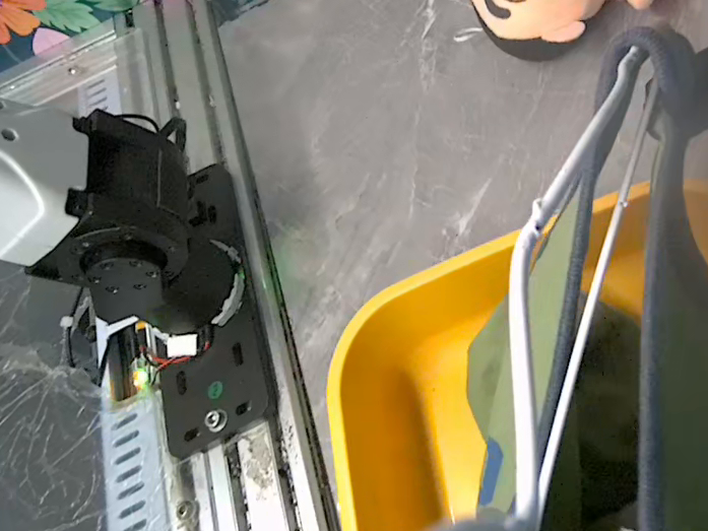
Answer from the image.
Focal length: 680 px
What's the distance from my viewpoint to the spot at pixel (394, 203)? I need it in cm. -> 50.1
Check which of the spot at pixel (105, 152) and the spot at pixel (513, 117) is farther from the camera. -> spot at pixel (513, 117)
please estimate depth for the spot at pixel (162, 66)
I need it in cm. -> 65.7
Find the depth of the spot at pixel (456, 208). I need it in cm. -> 47.8
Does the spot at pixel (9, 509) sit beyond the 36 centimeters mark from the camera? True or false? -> true
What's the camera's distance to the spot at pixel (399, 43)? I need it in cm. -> 56.1
